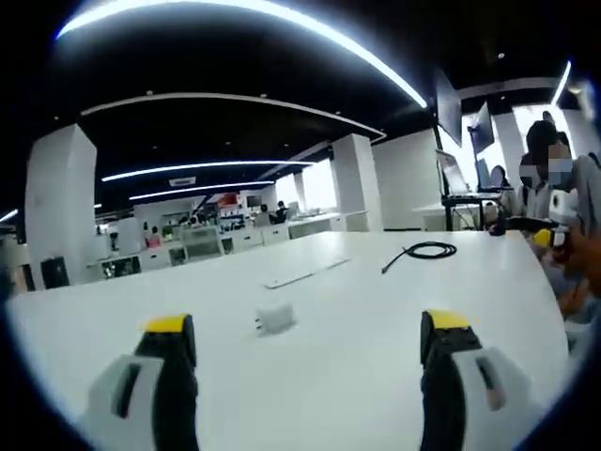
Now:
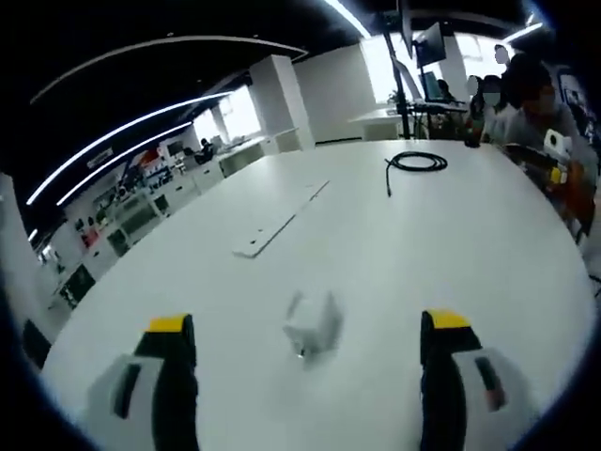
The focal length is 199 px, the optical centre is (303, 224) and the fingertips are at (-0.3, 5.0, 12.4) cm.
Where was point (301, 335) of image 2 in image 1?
[265, 315]
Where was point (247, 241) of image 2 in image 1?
[272, 280]
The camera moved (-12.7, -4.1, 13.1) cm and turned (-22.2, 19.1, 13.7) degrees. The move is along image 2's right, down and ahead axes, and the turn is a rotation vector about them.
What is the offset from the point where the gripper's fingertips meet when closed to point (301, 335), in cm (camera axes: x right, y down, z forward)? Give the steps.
In image 1: (265, 315)
Lens distortion: significant, but it mostly cancels in the depth
With the camera's turn undone = (265, 315) rotated by (22.2, -19.1, -13.7) degrees = (212, 251)
Disparity in x = 212 - 301 = -89 px
Pixels from centre = 212 - 303 = -91 px
Depth = (focal length · move right - pixels from centre · move ahead) / disparity = (199 · (-12.7) - (-91) · 13.1) / (-89) = (-2527.3 - (-1192.1)) / (-89) = -1335.2 / (-89) = 15.0 cm
Right of the camera ≈ -0.2 cm
Down from the camera ≈ 9.5 cm
From the fingertips = (right, down, depth) - fingertips = (-0.2, 9.5, 15.0) - (-0.3, 5.0, 12.4) = (0.1, 4.5, 2.6) cm
Would the fingertips close on that exact spot? no
